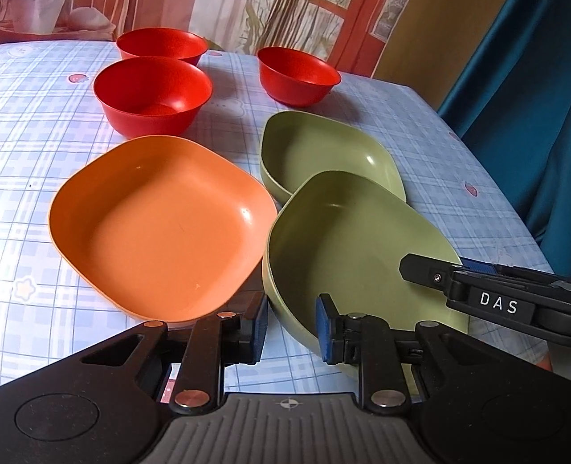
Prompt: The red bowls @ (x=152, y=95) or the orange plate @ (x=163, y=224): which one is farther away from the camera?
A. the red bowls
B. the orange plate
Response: A

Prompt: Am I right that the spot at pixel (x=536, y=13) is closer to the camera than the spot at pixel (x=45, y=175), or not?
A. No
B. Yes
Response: A

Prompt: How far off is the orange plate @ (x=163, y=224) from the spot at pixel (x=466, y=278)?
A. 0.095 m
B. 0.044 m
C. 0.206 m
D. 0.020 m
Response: C

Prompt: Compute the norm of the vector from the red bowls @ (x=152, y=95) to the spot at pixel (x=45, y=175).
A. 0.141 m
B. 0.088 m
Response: A

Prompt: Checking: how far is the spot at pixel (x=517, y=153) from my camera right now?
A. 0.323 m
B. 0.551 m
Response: B

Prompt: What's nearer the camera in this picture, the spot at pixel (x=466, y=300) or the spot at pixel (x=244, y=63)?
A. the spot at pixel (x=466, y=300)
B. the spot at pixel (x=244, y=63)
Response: A

